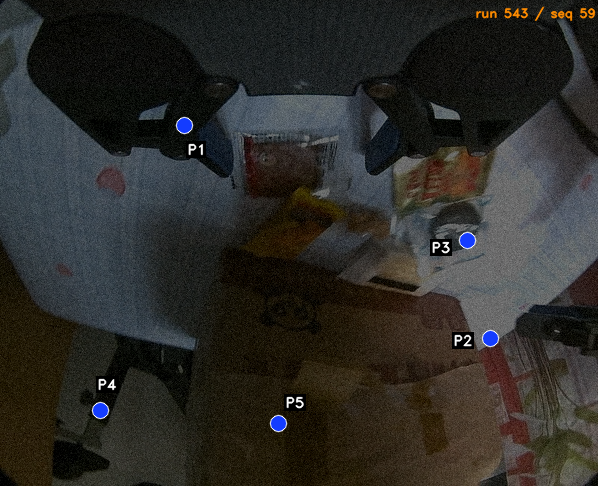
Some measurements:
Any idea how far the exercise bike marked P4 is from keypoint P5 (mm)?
789 mm.
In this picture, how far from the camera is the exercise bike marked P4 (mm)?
525 mm.
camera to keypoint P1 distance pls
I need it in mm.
71 mm.
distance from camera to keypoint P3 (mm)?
198 mm.
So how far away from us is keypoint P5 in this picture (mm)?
134 mm.
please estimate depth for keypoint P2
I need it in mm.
487 mm.
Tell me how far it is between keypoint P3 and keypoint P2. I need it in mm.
461 mm.
